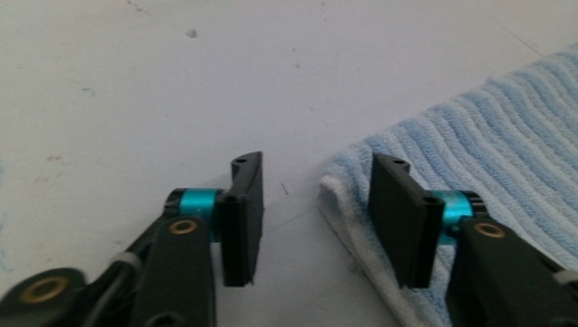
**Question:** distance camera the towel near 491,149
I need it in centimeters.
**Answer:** 13.7 cm.

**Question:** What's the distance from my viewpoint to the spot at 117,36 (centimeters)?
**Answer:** 15.2 cm.

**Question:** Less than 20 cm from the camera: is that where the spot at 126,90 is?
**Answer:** Yes.

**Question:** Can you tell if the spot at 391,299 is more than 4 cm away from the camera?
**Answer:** Yes.

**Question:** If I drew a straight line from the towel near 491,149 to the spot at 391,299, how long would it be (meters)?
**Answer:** 0.089 m.

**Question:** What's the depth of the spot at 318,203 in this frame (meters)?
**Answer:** 0.114 m.

